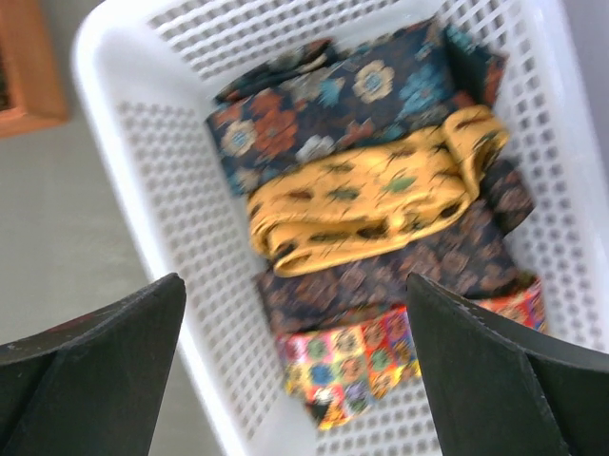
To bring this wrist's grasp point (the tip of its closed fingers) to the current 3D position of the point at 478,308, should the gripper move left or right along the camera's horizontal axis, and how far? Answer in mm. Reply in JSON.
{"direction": "right", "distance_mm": 54}

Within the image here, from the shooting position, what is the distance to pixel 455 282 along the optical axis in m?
0.272

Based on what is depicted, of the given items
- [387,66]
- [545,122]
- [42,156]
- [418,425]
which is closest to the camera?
[545,122]

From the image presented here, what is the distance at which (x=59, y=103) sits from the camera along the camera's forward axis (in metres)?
0.322

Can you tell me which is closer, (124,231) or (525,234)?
(525,234)

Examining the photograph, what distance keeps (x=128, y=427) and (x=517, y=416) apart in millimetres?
95

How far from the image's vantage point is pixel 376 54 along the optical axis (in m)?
0.244

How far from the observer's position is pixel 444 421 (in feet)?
0.362

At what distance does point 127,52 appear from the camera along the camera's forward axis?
233 millimetres

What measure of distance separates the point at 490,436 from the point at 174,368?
0.340 metres

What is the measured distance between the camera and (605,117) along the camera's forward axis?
0.286m

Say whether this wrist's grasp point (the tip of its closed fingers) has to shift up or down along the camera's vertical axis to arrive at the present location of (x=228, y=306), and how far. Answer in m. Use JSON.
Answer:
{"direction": "down", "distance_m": 0.036}

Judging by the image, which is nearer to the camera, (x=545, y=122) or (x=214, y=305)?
(x=545, y=122)

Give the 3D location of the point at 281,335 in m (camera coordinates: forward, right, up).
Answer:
(0.292, -0.018, -0.082)

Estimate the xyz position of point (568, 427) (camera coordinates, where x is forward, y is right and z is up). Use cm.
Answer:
(6.1, 4.4, -3.3)

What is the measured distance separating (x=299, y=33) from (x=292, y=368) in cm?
25.1

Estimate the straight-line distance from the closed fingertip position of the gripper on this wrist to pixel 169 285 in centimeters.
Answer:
4.7

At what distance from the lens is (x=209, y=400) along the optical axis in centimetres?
24.7

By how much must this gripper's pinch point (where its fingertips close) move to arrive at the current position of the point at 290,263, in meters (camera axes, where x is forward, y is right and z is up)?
(0.129, -0.007, -0.004)

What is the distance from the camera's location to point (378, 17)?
27.5cm

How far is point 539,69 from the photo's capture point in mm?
203

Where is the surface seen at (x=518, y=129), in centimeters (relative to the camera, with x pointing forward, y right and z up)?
(22.9, 13.3, 6.3)

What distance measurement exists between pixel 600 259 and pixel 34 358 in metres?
0.251

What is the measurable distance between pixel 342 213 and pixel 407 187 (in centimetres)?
4.9

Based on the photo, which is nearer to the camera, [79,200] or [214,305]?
[214,305]

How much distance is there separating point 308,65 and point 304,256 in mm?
138

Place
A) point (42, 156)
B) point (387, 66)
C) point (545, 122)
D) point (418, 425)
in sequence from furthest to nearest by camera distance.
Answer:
point (42, 156), point (418, 425), point (387, 66), point (545, 122)
